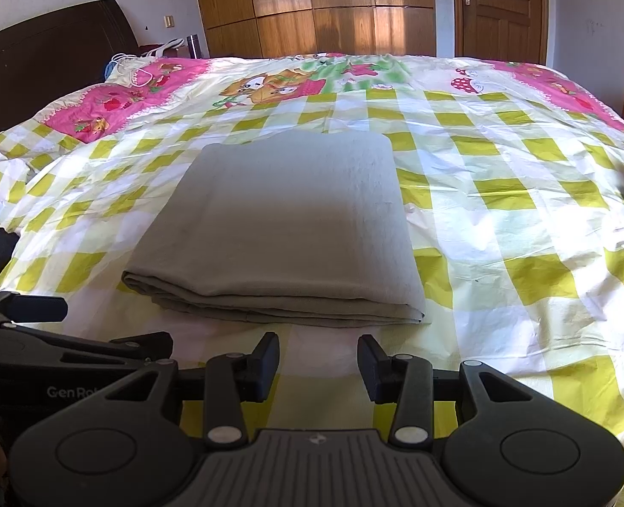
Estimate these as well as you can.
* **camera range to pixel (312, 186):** 267 millimetres
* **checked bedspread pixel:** (506, 209)
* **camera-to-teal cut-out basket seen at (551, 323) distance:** can't see any teal cut-out basket
